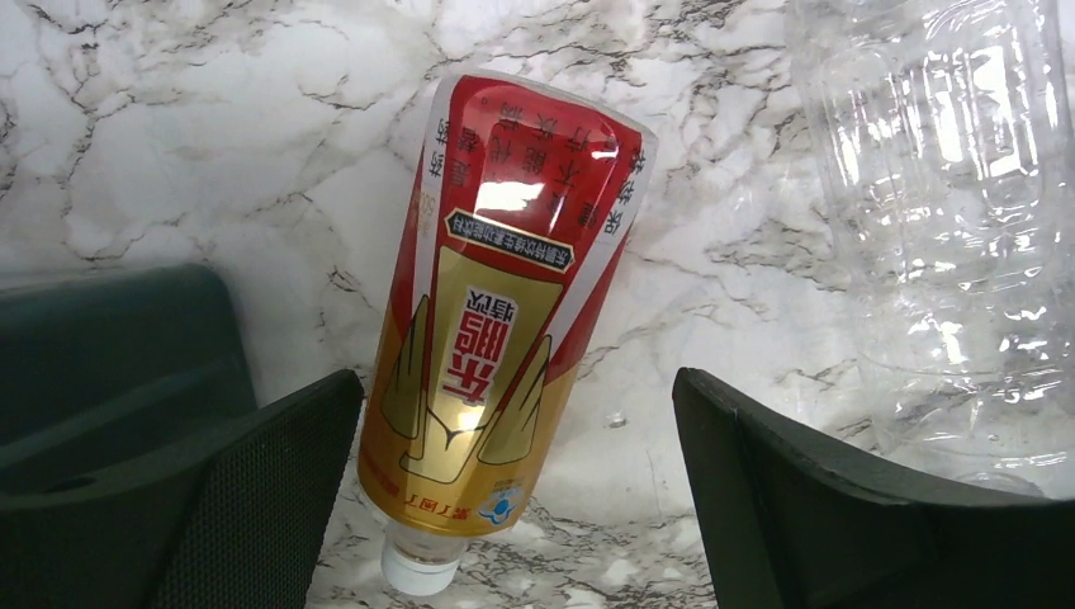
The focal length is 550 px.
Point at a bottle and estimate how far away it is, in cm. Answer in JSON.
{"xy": [535, 165], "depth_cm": 14.5}
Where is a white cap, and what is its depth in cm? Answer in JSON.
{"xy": [416, 577], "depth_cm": 20.2}
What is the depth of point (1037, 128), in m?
0.193
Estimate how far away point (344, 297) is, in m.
0.229
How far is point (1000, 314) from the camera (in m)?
0.208
